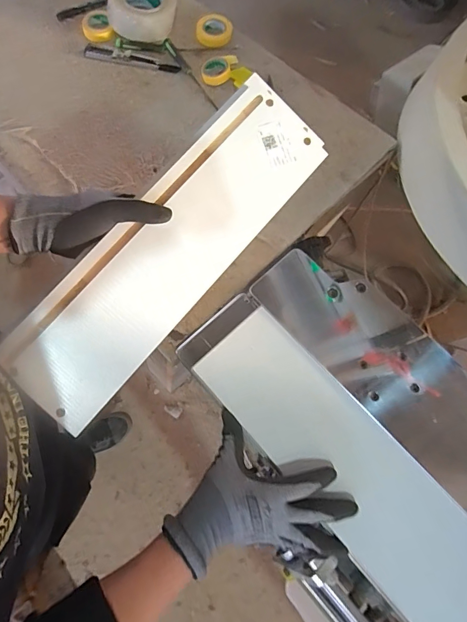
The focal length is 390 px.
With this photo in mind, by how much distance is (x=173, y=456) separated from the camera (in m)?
1.41

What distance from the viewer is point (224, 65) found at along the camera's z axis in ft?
2.17

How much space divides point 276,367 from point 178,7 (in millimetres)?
699

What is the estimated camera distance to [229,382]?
1.730ft

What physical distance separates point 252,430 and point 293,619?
112.7 cm

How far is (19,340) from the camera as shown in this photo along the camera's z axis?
39.1 centimetres

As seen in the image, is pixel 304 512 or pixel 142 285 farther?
pixel 304 512

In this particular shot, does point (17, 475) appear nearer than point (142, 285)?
Yes

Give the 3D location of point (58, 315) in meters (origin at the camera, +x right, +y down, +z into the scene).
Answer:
(-0.196, 0.002, 0.400)

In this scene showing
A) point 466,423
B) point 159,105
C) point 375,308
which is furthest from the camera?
point 375,308

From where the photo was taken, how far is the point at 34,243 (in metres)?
0.40

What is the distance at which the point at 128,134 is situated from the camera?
621mm

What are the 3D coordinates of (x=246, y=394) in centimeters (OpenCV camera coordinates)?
(0.6, 10.1, 53.0)

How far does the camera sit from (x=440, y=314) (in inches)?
65.08

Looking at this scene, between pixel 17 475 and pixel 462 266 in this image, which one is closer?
pixel 17 475

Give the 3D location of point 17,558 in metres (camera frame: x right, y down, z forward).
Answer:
(-0.174, 0.192, 0.299)

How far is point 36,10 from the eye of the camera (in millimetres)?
667

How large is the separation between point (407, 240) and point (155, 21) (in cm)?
122.5

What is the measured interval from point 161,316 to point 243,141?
0.23 meters

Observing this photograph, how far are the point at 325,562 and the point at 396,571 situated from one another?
0.253ft

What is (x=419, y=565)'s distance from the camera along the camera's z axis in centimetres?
51.1

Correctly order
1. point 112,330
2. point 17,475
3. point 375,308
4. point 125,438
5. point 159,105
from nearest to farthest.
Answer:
point 17,475 < point 112,330 < point 159,105 < point 375,308 < point 125,438

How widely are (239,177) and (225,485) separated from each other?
36.3cm
